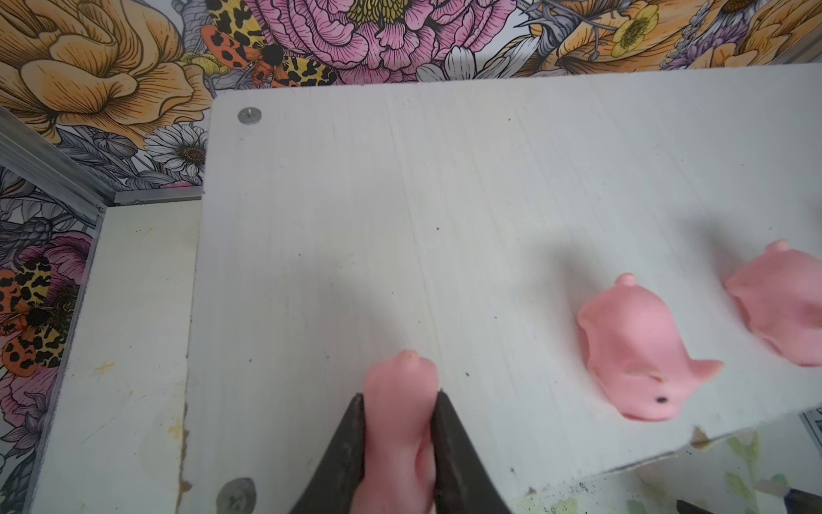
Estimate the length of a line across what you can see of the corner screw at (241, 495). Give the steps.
True span ≈ 1.2 cm
Opposite edges: (217, 495), (256, 495)
Span in pixels = 256 - 217 = 39 px
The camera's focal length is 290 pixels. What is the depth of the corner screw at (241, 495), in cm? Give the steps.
Depth = focal length × true span / span in pixels = 290 × 1.2 / 39 = 8.9 cm
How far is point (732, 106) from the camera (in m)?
0.200
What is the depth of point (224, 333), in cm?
11.3
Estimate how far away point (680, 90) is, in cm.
20.2
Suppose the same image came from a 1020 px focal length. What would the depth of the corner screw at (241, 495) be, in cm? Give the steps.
Depth = focal length × true span / span in pixels = 1020 × 1.2 / 39 = 31.4 cm
